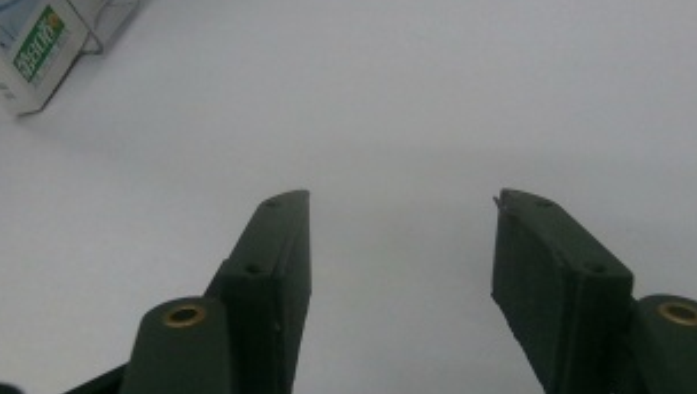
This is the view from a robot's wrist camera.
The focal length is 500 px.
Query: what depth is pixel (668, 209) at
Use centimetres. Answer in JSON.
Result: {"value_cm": 16.0}
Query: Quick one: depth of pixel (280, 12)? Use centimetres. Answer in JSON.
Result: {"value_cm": 27.4}
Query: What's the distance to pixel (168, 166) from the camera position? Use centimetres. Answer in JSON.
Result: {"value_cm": 22.1}
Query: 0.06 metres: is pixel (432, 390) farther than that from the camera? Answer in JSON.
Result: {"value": true}
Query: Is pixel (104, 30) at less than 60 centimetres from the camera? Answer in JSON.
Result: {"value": true}
